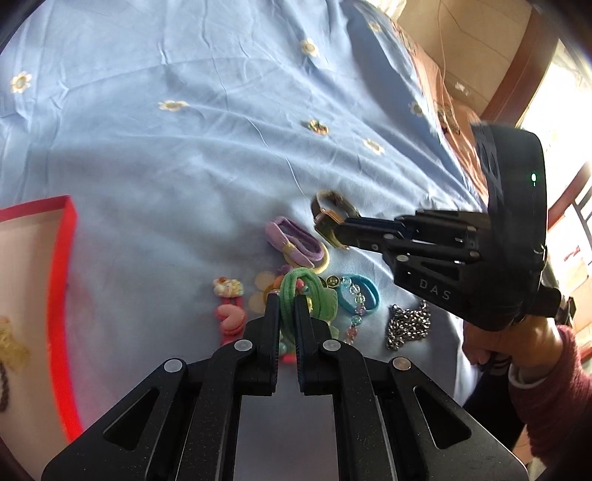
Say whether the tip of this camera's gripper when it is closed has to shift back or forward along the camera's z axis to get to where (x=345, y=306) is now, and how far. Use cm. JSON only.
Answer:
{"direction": "forward", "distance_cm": 3.6}

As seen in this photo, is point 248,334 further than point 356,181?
No

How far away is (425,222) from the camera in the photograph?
16.1 cm

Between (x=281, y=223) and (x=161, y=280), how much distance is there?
0.342 feet

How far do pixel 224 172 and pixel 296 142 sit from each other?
0.11 m

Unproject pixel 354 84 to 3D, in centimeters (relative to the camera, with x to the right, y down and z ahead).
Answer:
(17.0, -38.9, 44.4)

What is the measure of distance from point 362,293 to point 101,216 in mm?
240

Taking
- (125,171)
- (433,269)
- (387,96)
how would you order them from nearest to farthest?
(433,269) < (125,171) < (387,96)

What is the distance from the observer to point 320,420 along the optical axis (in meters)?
0.11

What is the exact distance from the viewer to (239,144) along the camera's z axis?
232 mm

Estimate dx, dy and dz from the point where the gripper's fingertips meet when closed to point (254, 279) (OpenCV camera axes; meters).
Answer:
(-0.022, -0.008, 0.038)

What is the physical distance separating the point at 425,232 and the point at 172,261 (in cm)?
20.2

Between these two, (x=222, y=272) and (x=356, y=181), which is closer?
(x=222, y=272)

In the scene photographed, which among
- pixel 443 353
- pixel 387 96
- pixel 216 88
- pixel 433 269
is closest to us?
pixel 433 269

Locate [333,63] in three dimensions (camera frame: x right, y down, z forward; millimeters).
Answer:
(115, -427, 411)

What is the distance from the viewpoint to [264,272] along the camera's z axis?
17.3 centimetres

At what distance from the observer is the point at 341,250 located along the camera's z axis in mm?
202

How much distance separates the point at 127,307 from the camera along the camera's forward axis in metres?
0.12

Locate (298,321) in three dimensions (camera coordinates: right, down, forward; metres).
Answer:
(0.006, 0.035, 0.097)

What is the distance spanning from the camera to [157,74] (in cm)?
25.9

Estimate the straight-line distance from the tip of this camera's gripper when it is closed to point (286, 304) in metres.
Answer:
0.01

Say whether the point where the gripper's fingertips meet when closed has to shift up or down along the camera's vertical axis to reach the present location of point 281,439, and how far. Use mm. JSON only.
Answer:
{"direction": "down", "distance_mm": 83}

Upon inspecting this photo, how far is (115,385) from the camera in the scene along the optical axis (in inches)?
3.62

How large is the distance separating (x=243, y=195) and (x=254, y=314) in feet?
0.36

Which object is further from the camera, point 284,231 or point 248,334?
point 284,231

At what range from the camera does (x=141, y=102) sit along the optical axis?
24.7 centimetres

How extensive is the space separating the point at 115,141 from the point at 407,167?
44.3 cm
